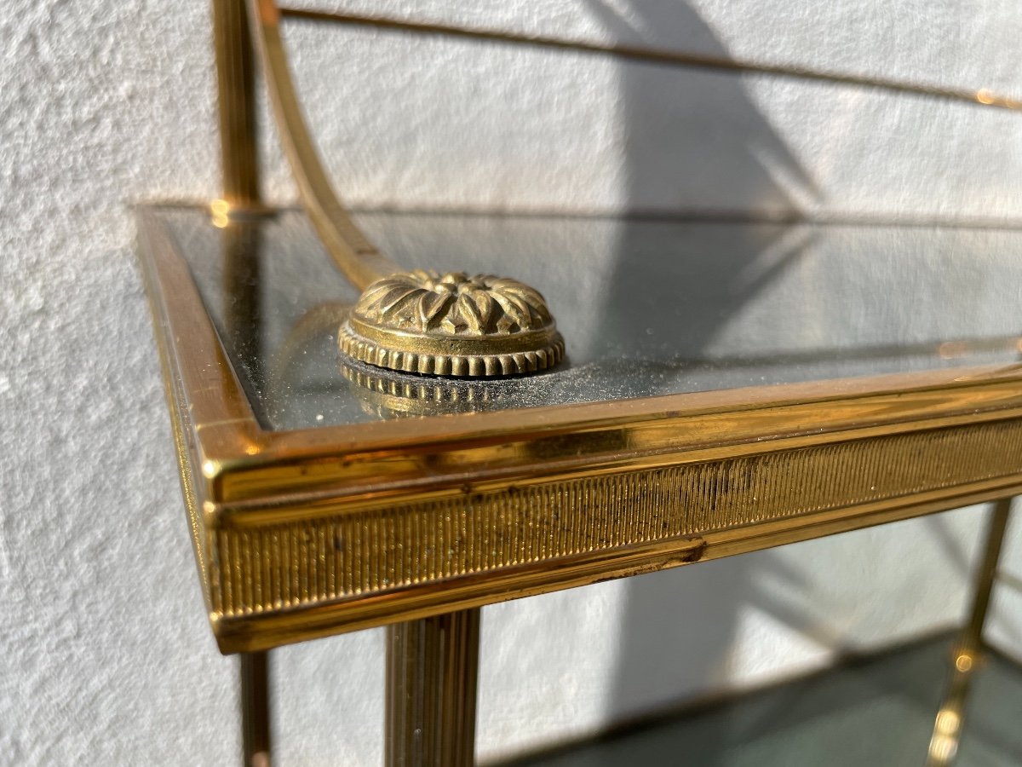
length the floral brass ornament near (x=451, y=326) please -> The physical length of the floral brass ornament near (x=451, y=326) comes to roughly 3.9 centimetres.
Checking: how far is the floral brass ornament near (x=451, y=326) from my camera right now? -> The distance between the lens and the floral brass ornament near (x=451, y=326) is 21.1 centimetres.
